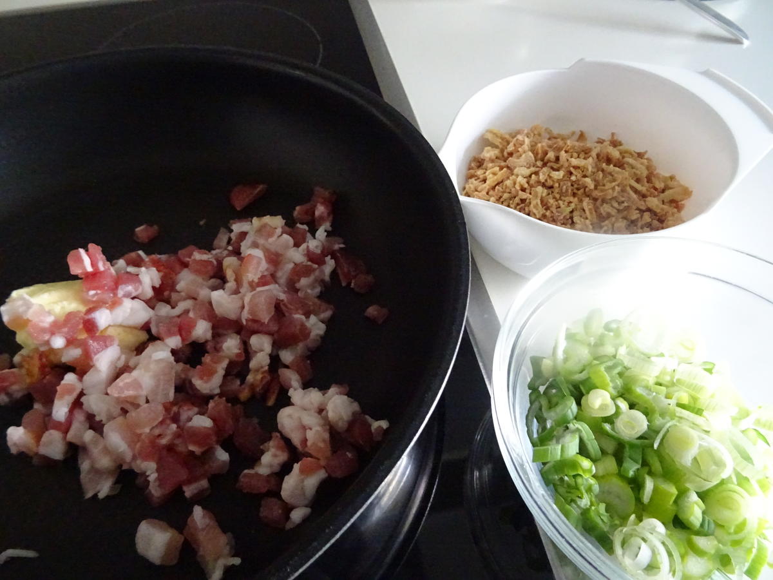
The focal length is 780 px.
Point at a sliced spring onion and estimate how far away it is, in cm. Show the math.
Position in the image: (567, 468)
Edge pixels: (540, 472), (592, 463)
Size in pixels = √((592 - 540)² + (472 - 463)²) = 53 px
Real size ≈ 1.7 cm
Depth = focal length · real size / size in pixels = 780 · 1.7 / 53 = 25.0 cm
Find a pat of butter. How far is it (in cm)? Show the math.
Position in the image: (73, 303)
Edge pixels: (14, 290), (147, 339)
Size in pixels = √((147 - 14)² + (339 - 290)²) = 142 px
Real size ≈ 6.2 cm
Depth = focal length · real size / size in pixels = 780 · 6.2 / 142 = 34.1 cm
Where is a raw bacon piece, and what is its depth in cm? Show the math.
Position in the image: (305, 430)
Edge pixels: (279, 409), (329, 451)
Size in pixels = √((329 - 279)² + (451 - 409)²) = 65 px
Real size ≈ 2.6 cm
Depth = focal length · real size / size in pixels = 780 · 2.6 / 65 = 31.2 cm
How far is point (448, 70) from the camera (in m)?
0.436
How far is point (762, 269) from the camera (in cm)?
30.8
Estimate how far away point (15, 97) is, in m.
0.384
